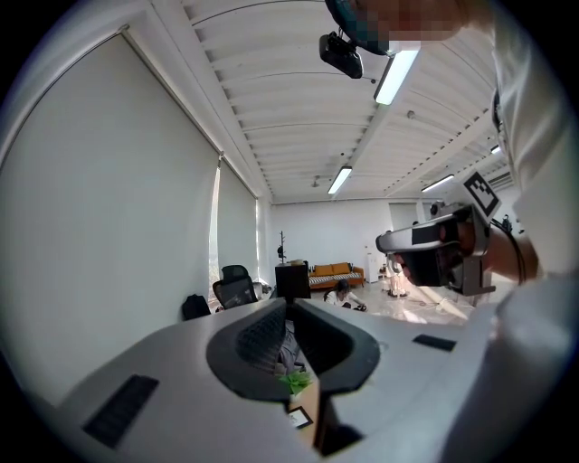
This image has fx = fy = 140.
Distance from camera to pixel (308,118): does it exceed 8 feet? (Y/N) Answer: N
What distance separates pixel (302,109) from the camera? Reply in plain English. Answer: The distance from the camera to pixel (302,109) is 4.7 feet.
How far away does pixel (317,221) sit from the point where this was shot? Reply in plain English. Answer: The range from the camera to pixel (317,221) is 14.3 feet.
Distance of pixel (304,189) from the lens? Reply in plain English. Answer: The z-distance from the camera to pixel (304,189) is 13.2 feet.
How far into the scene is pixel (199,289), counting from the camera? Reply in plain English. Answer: Pixel (199,289) lies at roughly 4.0 feet from the camera.
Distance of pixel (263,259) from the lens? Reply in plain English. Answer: Pixel (263,259) lies at roughly 10.9 feet from the camera.
